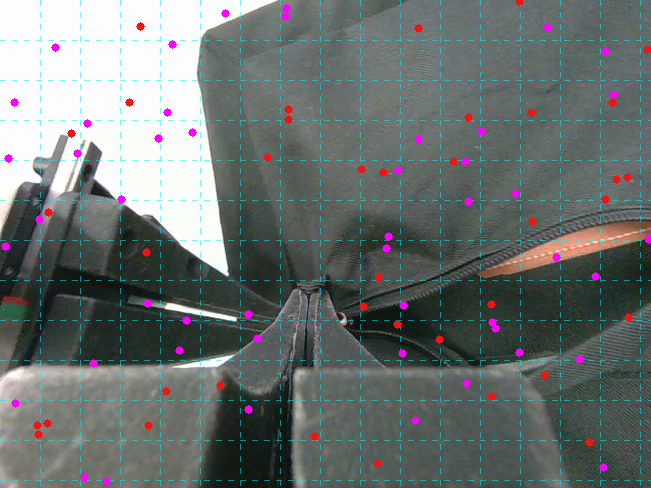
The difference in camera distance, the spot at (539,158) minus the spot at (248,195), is -51 mm.
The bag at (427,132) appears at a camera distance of 185 mm.
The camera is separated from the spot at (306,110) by 207 mm.
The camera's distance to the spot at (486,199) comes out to 172 mm.
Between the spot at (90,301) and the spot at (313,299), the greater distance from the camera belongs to the spot at (313,299).
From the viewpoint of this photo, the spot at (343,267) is 188 mm away.
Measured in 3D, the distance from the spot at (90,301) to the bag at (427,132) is 151 mm.
